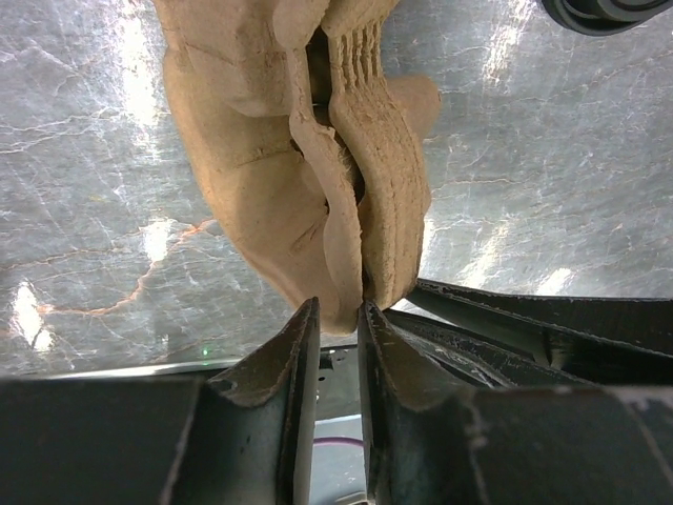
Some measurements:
* **camera-nearest of the spot at 485,116 and the spot at 110,158:** the spot at 110,158
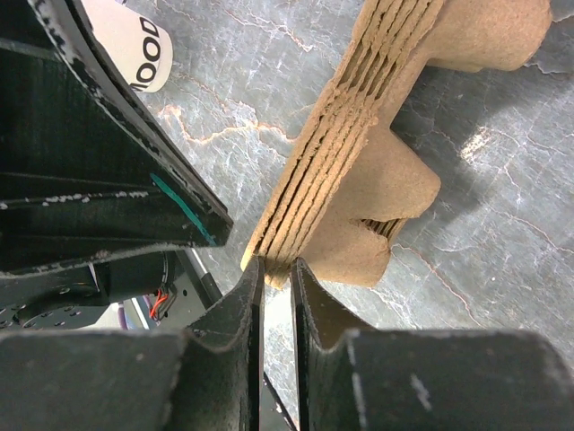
* **camera-nearest of the spot at 417,284 and the spot at 242,85:** the spot at 417,284
